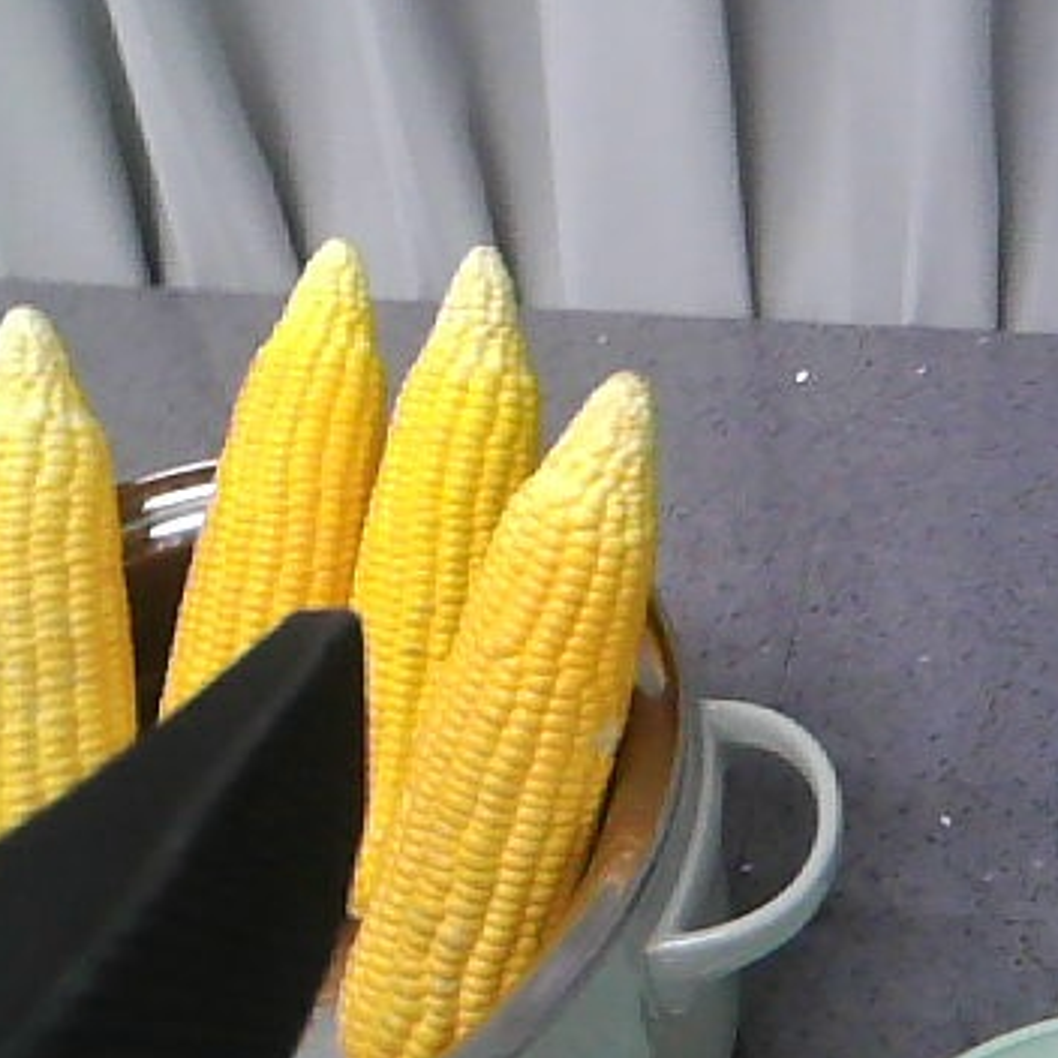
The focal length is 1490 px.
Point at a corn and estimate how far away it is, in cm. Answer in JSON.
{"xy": [527, 704], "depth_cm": 33.9}
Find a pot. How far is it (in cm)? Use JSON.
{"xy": [620, 1026], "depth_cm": 31.8}
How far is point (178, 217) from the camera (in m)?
0.811
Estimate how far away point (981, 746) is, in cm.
52.1
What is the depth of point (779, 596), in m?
0.591
